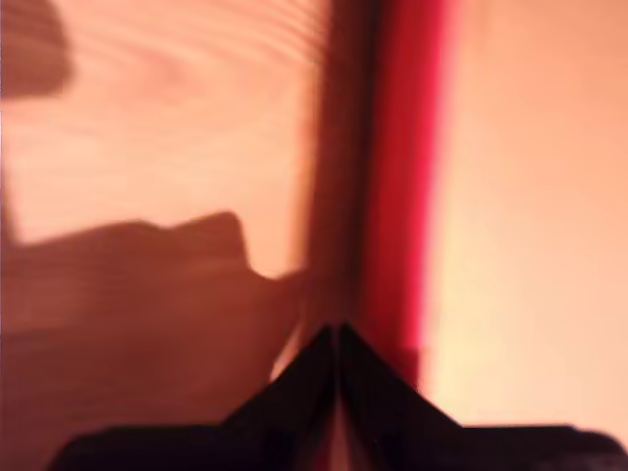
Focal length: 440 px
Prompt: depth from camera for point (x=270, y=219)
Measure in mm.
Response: Roughly 149 mm from the viewpoint.

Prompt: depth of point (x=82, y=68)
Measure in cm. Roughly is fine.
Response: The depth is 11 cm.

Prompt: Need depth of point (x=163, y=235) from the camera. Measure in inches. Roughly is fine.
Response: Its depth is about 5 in.

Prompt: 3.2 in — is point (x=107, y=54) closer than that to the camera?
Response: No

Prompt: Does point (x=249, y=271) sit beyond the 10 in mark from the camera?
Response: No

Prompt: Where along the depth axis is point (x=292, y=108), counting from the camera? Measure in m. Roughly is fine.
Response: The depth is 0.15 m.

